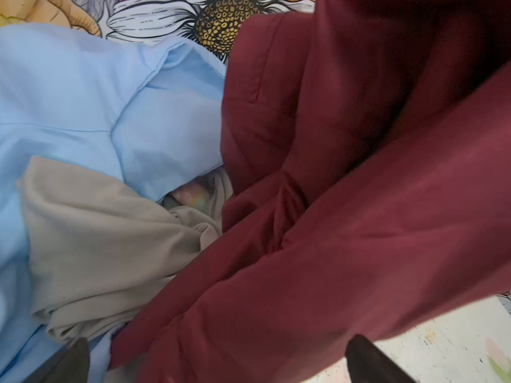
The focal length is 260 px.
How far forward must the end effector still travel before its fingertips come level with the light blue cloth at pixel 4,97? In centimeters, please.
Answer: That'd be 15.4 centimeters.
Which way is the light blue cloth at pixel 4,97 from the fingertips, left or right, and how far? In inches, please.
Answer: That's 6.3 inches left.
